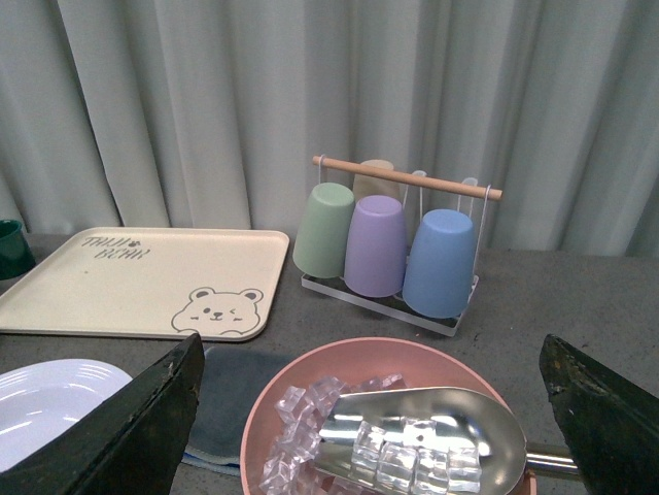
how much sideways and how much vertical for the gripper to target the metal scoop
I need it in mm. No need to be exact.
right by 93 and down by 183
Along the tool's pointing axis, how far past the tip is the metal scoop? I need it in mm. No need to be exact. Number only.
121
